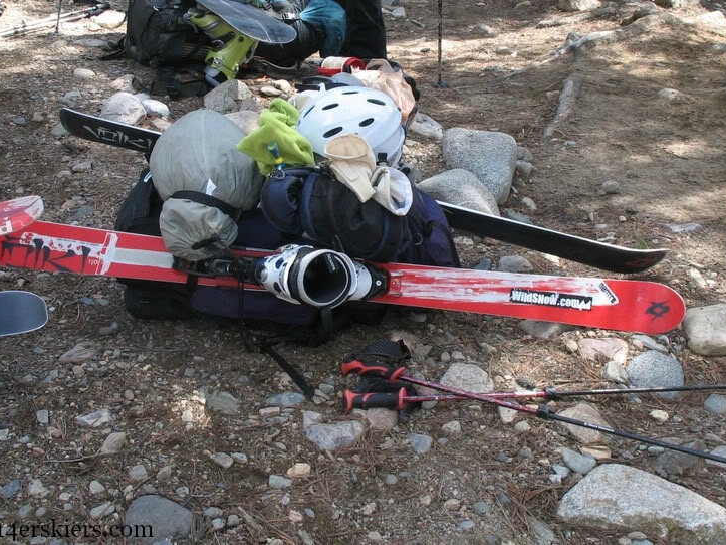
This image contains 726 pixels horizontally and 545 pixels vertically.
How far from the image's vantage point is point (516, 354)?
302 cm

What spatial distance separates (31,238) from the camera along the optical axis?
3052mm

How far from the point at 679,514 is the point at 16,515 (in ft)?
6.65

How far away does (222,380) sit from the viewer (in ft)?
9.15

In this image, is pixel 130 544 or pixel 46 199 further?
pixel 46 199

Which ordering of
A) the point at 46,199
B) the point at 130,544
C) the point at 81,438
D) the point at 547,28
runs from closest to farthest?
1. the point at 130,544
2. the point at 81,438
3. the point at 46,199
4. the point at 547,28

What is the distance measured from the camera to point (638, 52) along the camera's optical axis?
641 centimetres

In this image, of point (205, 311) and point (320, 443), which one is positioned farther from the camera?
point (205, 311)

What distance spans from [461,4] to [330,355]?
739cm

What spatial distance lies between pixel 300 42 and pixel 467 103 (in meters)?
1.45

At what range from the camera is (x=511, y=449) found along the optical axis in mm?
2527

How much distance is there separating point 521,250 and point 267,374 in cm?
160

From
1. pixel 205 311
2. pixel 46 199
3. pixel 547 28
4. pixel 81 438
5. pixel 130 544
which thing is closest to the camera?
pixel 130 544

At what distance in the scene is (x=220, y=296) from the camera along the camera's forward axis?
9.75ft

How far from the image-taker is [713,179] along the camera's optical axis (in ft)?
14.3

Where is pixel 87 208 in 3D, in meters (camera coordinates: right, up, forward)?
(-1.53, 0.35, 3.88)

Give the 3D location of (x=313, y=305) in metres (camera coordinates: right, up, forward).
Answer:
(-0.19, -0.12, 2.64)

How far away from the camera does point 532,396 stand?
8.56 feet

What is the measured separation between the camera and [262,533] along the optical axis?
2.14 m

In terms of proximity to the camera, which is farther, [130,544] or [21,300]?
[21,300]

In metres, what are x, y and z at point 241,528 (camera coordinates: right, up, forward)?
(-0.37, -0.79, 2.15)

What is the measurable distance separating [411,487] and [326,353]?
0.79 m

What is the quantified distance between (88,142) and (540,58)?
14.5 feet
